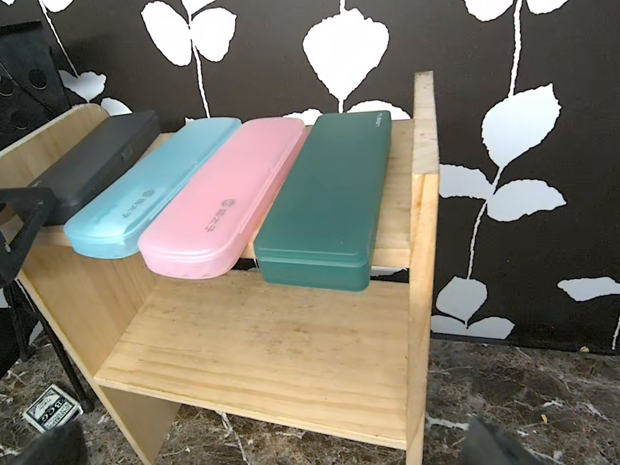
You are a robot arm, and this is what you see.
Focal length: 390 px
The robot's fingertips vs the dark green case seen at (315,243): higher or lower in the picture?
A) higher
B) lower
B) lower
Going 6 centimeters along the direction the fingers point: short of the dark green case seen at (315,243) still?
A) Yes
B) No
A) Yes
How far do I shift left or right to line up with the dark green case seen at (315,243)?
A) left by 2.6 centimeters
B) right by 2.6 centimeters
B) right by 2.6 centimeters
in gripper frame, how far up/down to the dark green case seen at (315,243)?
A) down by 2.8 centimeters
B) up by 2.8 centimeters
A) down by 2.8 centimeters
